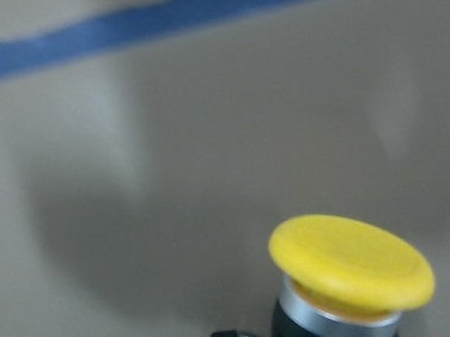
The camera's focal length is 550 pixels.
Q: How wide is the yellow button at pixel (347, 265) where the fingers would close on it?
A: 4.2 cm.
